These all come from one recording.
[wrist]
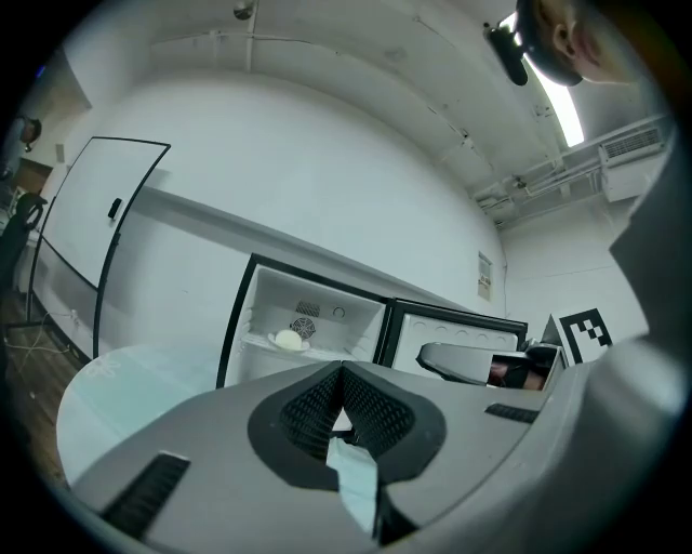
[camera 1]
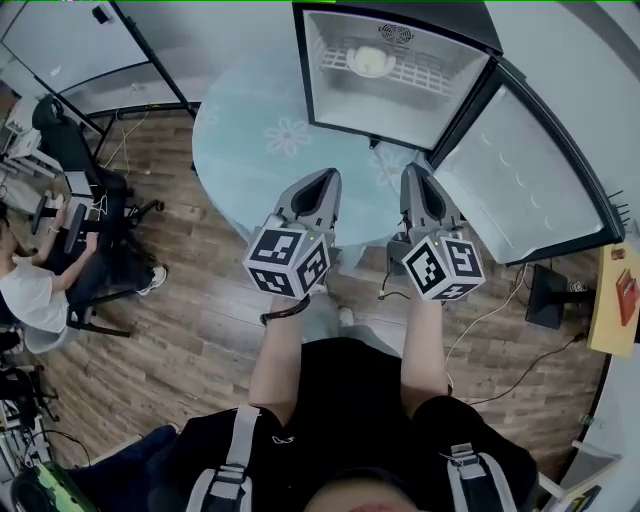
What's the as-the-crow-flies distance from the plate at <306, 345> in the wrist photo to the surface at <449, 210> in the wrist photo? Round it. Close to 72 inches.
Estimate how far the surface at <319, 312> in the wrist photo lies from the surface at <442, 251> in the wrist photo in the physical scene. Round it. Roughly 50 inches in a straight line.
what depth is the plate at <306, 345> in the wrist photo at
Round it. Looks like 18 inches.
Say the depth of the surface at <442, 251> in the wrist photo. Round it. Close to 53 inches.
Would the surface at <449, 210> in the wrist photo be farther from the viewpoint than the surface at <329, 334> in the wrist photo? yep
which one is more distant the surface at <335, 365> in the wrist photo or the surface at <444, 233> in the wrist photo My answer is the surface at <444, 233> in the wrist photo.
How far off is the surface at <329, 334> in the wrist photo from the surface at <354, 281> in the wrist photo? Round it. Roughly 22 inches in a straight line.
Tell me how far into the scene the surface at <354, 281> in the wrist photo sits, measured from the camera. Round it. 44 inches, roughly.
